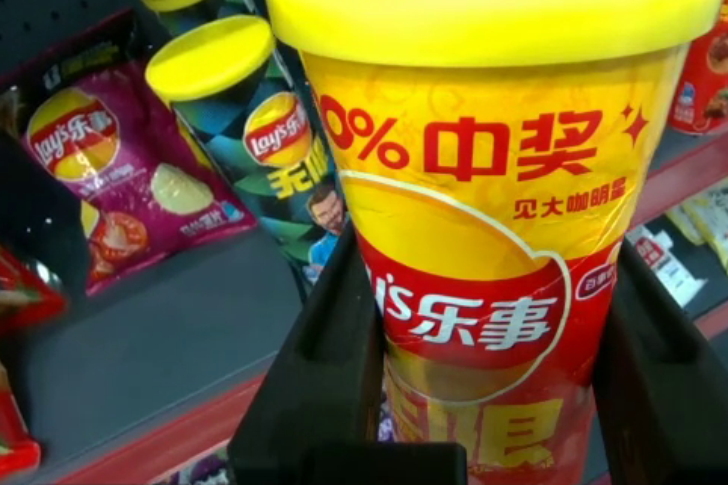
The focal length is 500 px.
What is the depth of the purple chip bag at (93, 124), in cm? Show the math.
Real size ≈ 20.6 cm
Opposite edges: (49, 51), (170, 253)
Apparent size = √((170 − 49)² + (253 − 51)²) = 235 px
Depth = focal length × real size / apparent size = 500 × 20.6 / 235 = 43.8 cm
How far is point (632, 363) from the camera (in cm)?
8.1
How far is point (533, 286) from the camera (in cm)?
8.0
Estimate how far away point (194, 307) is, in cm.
43.0
